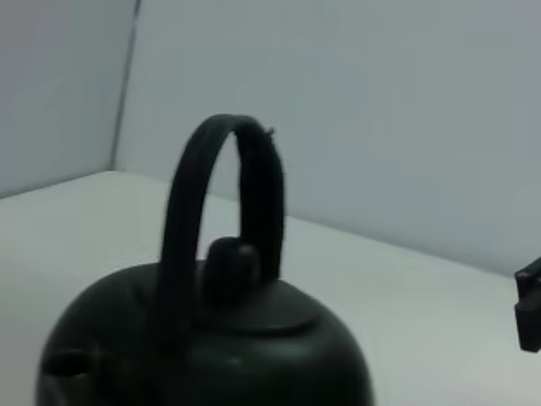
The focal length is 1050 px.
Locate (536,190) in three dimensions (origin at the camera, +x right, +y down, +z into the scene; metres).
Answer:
(0.205, -0.009, 0.848)

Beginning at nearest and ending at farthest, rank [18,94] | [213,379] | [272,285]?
[213,379] → [272,285] → [18,94]

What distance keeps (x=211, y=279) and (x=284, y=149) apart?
0.51 m

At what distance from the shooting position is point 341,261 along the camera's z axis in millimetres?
811

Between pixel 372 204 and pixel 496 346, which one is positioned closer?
pixel 496 346

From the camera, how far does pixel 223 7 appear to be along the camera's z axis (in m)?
0.90

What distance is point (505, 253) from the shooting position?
2.837ft

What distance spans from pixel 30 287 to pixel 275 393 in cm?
29.5

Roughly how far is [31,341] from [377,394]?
0.19 metres

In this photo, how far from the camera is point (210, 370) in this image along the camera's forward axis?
0.37 meters

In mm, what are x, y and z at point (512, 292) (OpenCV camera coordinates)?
(180, 68, 813)

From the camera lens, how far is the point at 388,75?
0.87 metres

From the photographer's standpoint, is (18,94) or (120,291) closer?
(120,291)

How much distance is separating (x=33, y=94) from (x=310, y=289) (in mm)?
266

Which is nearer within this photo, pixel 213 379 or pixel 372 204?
pixel 213 379

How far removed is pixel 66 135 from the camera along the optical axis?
0.87 metres

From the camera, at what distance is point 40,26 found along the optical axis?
79.1 centimetres

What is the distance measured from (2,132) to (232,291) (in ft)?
1.41

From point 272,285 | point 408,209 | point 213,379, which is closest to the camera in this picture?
point 213,379

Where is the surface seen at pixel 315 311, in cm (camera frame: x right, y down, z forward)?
(1.7, 4.2, 41.2)

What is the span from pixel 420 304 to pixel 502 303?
7.5cm

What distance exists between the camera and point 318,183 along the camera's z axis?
90.4cm

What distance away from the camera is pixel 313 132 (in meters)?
0.90
